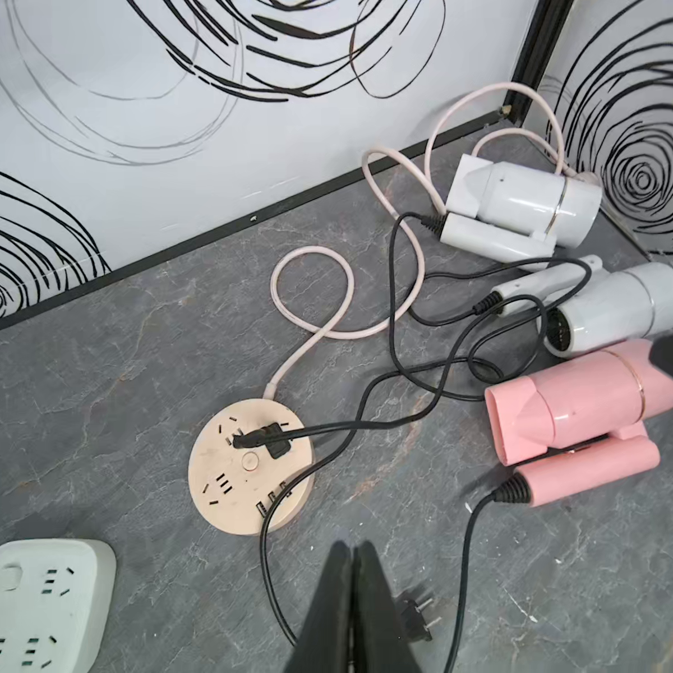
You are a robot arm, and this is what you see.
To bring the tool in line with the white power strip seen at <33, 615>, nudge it left.
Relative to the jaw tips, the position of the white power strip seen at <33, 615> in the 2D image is lower.
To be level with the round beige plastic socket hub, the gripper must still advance 18 cm.
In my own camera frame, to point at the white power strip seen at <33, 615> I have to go down.
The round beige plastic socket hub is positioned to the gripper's left.
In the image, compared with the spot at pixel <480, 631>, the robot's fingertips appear higher.
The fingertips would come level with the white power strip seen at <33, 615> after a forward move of 11 cm.
